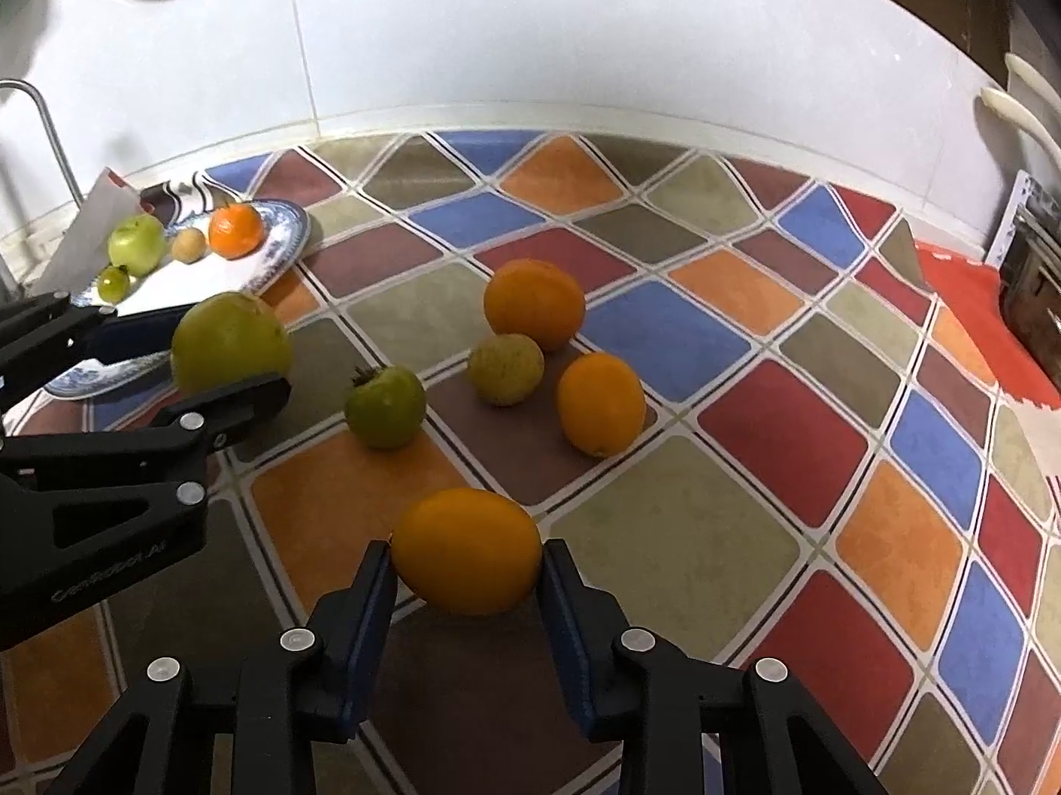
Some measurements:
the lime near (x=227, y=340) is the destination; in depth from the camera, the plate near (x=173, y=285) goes closer
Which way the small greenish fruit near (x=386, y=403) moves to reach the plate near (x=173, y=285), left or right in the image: left.
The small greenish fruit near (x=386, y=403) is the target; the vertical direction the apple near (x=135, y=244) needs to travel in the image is down.
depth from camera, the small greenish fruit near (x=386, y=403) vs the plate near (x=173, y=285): closer
